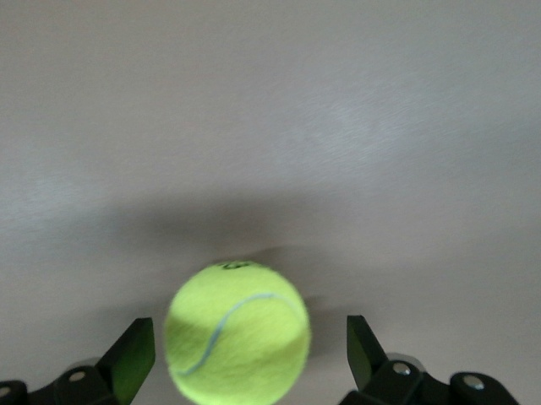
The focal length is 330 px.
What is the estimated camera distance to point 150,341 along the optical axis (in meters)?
0.145

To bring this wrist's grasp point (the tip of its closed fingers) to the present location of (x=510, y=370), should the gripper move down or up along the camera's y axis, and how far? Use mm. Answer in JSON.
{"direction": "down", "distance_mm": 38}

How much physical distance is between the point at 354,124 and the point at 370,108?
0.012m

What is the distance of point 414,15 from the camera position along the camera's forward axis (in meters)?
0.173

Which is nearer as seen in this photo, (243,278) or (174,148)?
(243,278)

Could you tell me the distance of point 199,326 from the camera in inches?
5.13

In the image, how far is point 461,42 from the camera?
0.572 feet

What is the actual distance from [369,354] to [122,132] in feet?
0.536

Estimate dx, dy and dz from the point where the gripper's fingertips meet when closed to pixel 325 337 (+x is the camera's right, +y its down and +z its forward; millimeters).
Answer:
(41, 18, 25)

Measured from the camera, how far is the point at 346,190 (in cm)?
18.2

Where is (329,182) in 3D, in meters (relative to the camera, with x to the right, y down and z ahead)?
(0.031, -0.012, 0.181)

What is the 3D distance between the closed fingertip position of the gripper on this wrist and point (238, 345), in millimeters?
38

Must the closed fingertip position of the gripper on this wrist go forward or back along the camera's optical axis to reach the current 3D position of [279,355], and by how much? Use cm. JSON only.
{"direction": "back", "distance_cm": 3.4}

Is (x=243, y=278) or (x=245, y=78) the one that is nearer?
(x=243, y=278)

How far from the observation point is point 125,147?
18.1 cm

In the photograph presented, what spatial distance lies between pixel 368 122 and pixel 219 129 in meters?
0.082

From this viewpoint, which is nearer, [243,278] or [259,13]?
[243,278]

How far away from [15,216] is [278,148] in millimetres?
155

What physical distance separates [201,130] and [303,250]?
8.8cm

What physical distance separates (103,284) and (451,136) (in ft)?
0.701

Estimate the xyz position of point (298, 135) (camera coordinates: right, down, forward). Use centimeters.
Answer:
(1.4, -3.8, 17.9)

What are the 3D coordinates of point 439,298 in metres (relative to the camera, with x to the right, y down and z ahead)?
(0.096, 0.054, 0.186)

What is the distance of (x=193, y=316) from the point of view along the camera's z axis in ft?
0.436

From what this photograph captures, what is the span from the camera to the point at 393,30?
0.572 ft

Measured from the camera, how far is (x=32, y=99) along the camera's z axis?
0.179 metres
